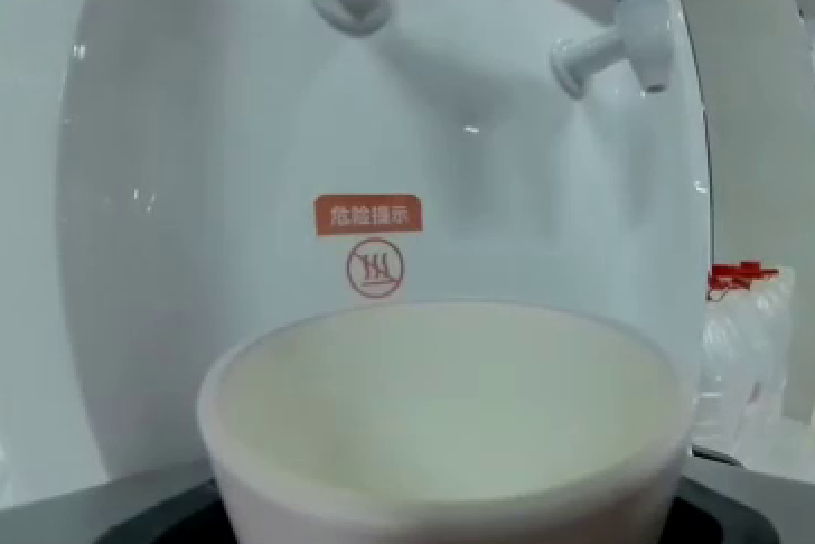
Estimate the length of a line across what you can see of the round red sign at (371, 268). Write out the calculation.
True span ≈ 2.2 cm
Edge pixels: (345, 268), (404, 268)
Span in the image = 404 - 345 = 59 px
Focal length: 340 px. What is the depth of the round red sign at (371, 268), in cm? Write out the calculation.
Depth = focal length * true span / span in the image = 340 * 2.2 / 59 = 12.7 cm
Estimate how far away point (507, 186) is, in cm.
14.4
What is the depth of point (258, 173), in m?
0.112
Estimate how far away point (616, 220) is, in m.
0.148
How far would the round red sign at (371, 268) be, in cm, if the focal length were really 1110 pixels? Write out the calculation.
Depth = focal length * true span / span in the image = 1110 * 2.2 / 59 = 41.4 cm
